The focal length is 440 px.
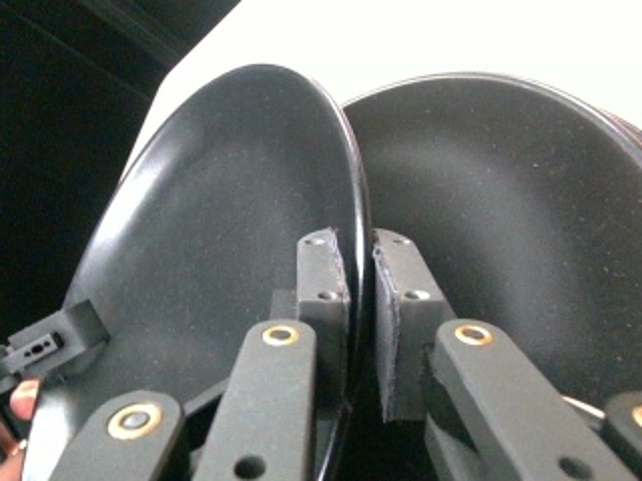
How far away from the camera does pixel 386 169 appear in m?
0.173

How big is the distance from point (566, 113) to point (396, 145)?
6.7cm

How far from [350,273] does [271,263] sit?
3.12 inches

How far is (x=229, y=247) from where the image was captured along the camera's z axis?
0.196m

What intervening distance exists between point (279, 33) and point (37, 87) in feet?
3.585

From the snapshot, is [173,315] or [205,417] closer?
[205,417]

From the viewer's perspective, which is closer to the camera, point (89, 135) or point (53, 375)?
point (53, 375)

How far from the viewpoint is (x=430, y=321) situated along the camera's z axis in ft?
0.250

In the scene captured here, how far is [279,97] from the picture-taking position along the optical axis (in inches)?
6.92

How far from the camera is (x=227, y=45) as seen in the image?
498mm

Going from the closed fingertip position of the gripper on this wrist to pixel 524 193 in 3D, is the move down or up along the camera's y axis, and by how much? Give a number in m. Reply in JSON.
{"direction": "up", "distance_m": 0.022}

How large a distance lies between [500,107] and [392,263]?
0.244 feet

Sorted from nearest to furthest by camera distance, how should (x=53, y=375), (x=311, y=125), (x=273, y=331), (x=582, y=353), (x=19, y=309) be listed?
(x=273, y=331), (x=582, y=353), (x=311, y=125), (x=53, y=375), (x=19, y=309)

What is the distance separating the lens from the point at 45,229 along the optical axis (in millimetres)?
1094

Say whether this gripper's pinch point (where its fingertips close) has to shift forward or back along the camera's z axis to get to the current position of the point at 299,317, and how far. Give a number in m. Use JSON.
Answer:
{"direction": "back", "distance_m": 0.035}

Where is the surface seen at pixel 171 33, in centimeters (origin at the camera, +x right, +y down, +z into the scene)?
(-48.7, -67.7, 140.5)

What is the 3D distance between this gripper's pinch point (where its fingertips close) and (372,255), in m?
0.015

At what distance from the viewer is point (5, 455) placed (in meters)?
0.209

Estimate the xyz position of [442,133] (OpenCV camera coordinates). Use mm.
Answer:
(43, -38, 153)

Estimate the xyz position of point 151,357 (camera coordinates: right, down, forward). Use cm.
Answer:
(-8.2, 5.7, 20.8)

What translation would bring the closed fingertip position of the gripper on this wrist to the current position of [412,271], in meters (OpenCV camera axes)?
(0.011, -0.002, -0.027)

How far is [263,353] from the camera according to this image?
65 millimetres

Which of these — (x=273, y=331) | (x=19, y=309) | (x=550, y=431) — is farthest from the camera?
(x=19, y=309)

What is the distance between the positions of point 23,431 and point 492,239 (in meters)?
0.249

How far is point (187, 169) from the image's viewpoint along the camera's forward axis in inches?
8.94

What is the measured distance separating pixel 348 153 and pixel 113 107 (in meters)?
1.413

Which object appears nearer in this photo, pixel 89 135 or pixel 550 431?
pixel 550 431
